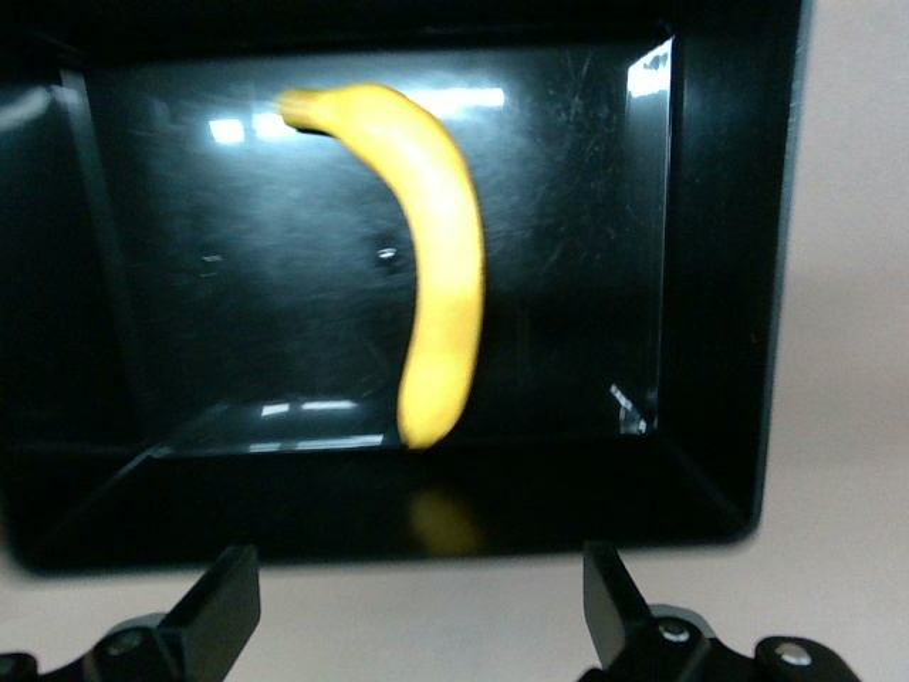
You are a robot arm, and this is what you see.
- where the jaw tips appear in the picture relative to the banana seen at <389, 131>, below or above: below
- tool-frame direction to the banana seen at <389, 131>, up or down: up
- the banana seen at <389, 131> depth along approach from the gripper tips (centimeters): 9.7
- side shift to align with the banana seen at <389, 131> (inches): left 0.8
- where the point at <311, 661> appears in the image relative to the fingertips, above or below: below
